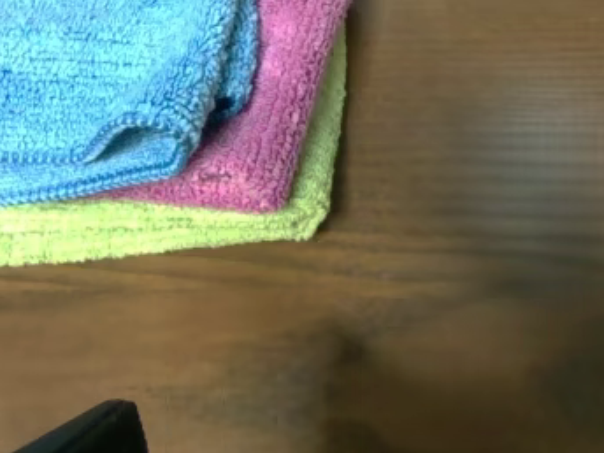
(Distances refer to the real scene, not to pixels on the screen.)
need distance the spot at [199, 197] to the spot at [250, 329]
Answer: Around 1.9 inches, point to point.
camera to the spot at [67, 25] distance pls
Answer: 7.6 inches.
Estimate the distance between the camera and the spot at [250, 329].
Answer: The spot at [250, 329] sits about 7.9 inches away.
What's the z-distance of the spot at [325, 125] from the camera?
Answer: I'd estimate 8.0 inches.
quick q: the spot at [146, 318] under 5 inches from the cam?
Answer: No.
